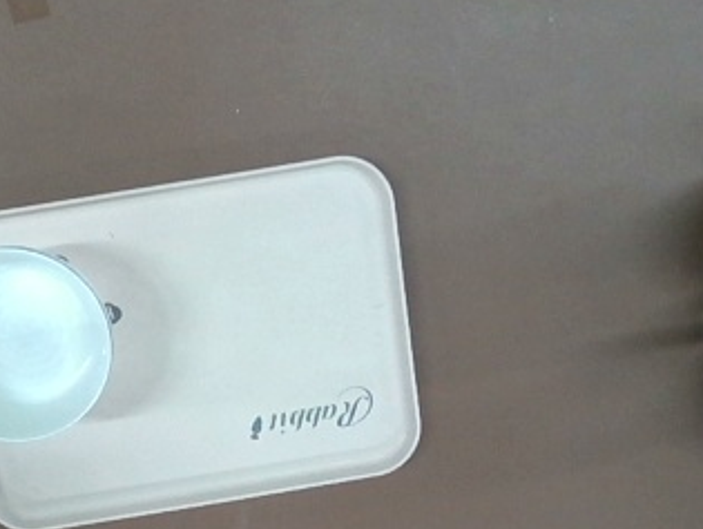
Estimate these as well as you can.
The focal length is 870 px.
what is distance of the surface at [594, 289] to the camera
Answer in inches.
around 24.3 in
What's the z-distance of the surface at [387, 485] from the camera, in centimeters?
around 61.2 cm
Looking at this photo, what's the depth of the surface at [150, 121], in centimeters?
around 55.4 cm
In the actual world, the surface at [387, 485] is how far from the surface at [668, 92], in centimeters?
around 32.4 cm
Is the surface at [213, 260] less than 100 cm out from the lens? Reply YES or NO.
YES
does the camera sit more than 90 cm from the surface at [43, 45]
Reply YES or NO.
NO
